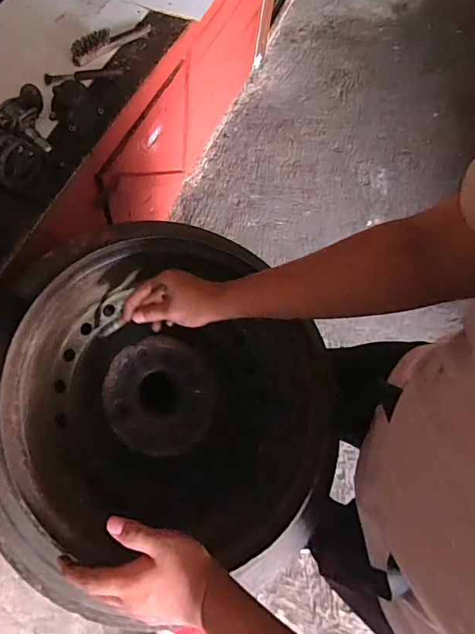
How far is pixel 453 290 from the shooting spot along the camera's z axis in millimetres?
450

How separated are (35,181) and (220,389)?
1.653 feet

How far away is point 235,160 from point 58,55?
818 mm

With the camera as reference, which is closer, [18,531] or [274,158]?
[18,531]

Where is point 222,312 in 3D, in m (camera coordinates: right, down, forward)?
(-0.023, -0.010, 0.538)

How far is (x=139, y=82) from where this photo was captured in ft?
2.836

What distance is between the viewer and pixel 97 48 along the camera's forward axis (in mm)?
838

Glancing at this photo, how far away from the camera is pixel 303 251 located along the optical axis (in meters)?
1.545

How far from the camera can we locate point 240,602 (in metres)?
0.448

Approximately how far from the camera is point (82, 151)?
798mm

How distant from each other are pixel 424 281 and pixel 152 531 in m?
0.351

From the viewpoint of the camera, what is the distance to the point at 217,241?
31.06 inches

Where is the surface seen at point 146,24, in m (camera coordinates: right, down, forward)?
(-0.209, -0.686, 0.895)

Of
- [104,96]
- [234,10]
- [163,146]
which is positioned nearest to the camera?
[104,96]

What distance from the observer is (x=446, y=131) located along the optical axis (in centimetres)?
178.8

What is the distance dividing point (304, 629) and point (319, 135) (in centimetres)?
149.6

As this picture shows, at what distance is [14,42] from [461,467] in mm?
1157

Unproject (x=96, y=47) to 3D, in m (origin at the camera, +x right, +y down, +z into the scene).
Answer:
(-0.307, -0.597, 0.837)

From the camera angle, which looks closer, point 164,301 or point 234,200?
point 164,301

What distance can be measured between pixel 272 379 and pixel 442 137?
152.6 centimetres

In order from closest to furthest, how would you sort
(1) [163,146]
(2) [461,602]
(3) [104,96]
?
1. (2) [461,602]
2. (3) [104,96]
3. (1) [163,146]

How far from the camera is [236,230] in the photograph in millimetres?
1537

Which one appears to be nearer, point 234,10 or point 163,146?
point 163,146
